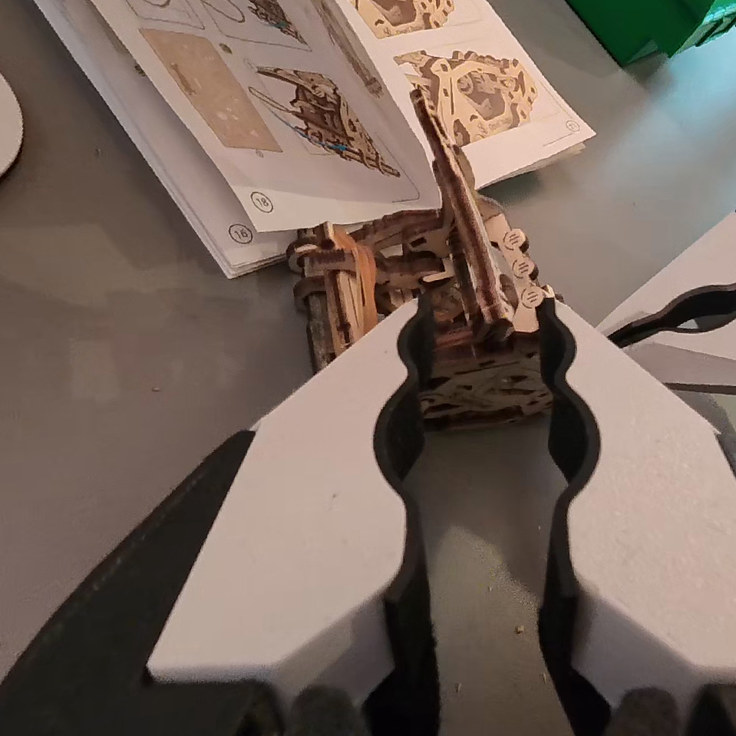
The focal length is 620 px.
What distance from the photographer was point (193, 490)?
9.0cm

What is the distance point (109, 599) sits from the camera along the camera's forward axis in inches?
3.02

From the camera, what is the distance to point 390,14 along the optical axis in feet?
0.819

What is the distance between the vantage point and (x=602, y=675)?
67 mm

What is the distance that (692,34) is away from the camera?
32.4cm

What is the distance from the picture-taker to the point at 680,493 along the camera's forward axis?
7.6 cm

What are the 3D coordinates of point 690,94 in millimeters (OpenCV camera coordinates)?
(232, -194, 402)

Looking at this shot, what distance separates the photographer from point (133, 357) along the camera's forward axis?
159mm

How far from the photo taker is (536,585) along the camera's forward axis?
174 millimetres

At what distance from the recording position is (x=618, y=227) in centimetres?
28.1
